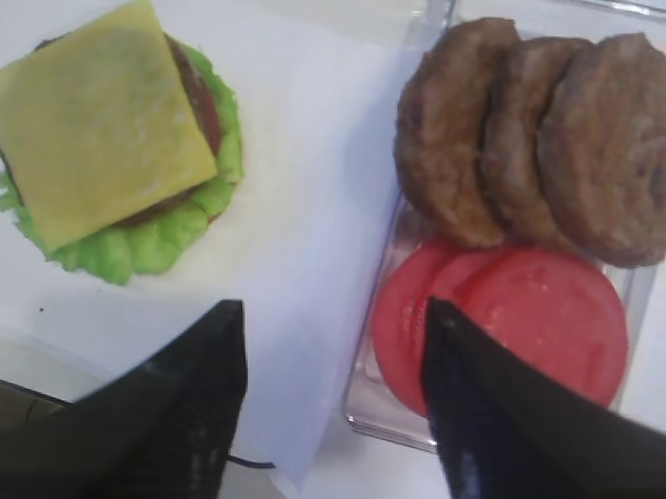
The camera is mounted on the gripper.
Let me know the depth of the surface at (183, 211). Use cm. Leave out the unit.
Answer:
23.4
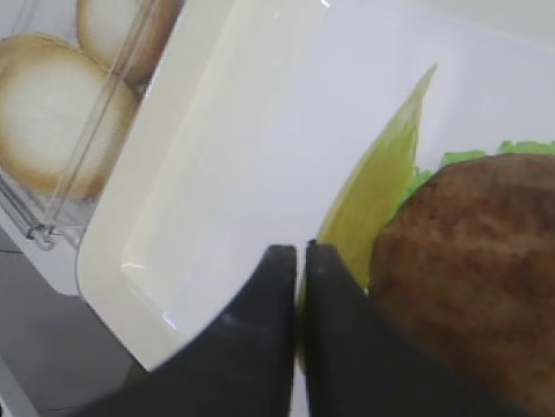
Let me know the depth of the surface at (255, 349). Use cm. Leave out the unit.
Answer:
7.7
